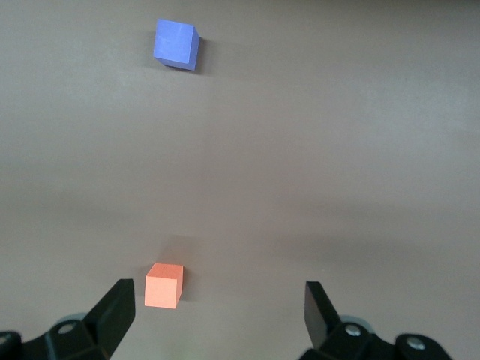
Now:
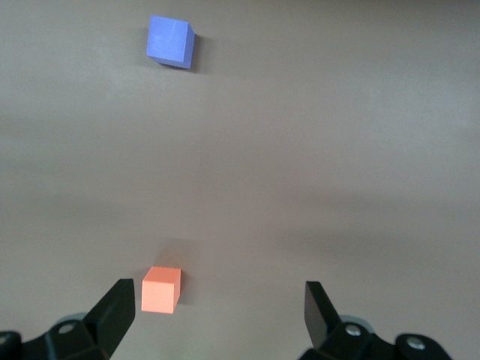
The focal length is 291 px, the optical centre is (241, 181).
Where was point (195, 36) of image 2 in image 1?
[200, 39]
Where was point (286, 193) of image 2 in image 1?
[287, 192]
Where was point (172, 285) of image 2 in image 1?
[174, 281]
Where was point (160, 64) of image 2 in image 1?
[166, 65]
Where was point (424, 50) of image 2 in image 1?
[420, 54]
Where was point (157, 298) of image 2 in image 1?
[160, 294]
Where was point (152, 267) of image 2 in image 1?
[155, 263]
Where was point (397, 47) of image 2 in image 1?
[394, 51]
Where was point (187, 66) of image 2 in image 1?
[192, 68]
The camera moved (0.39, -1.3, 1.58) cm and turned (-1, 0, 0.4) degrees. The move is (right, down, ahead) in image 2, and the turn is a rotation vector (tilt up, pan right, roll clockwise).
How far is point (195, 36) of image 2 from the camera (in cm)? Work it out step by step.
Same point in image 1: (200, 39)
Lens distortion: small
With the camera's turn undone = (200, 39) rotated by (1, 0, -0.4) degrees = (199, 33)
Shift in x = 199 - 195 = 4 px, too small to triangulate
Depth by eye ~ 50.5 cm
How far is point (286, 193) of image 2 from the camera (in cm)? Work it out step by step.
Same point in image 1: (287, 192)
Lens distortion: small
With the camera's turn undone = (287, 192) rotated by (1, 0, -0.4) degrees = (287, 187)
Shift in y = 187 - 193 = -6 px, too small to triangulate
Depth by eye ~ 56.1 cm
